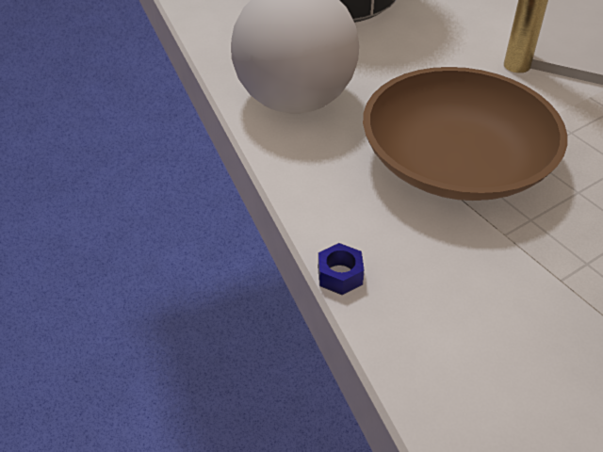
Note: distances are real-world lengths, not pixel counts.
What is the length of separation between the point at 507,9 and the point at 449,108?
0.361 feet

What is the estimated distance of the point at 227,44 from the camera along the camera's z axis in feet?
1.27

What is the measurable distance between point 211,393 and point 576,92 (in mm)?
726

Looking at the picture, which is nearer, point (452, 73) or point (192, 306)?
point (452, 73)

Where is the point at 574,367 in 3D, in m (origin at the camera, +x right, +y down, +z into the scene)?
(0.091, 0.047, 0.250)

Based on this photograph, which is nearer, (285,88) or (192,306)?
(285,88)

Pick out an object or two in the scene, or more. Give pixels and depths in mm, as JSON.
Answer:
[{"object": "bowl", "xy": [464, 133], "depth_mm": 330}, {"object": "ball", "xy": [295, 52], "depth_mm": 306}]

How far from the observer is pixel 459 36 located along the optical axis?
0.39 m

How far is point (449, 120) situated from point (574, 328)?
4.53 inches

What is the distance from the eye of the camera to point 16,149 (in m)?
1.32

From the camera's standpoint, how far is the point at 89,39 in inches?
62.03

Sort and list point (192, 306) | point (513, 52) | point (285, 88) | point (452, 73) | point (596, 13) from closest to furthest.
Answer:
point (285, 88) → point (452, 73) → point (513, 52) → point (596, 13) → point (192, 306)

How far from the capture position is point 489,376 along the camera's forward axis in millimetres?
248

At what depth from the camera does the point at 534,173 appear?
30.1 cm

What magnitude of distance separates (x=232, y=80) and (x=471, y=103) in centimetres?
11.4

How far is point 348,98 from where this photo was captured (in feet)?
1.17

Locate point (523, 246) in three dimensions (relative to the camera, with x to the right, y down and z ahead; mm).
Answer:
(85, 8, 288)

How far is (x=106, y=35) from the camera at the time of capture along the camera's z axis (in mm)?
1586
